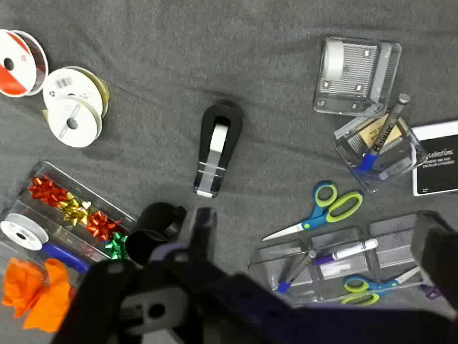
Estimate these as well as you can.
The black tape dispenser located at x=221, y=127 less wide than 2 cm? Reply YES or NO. NO
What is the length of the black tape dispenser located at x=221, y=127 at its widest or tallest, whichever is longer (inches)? about 6.4 in
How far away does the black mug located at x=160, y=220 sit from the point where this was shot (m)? about 0.649 m
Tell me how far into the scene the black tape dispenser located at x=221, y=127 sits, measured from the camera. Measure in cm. about 57.6 cm
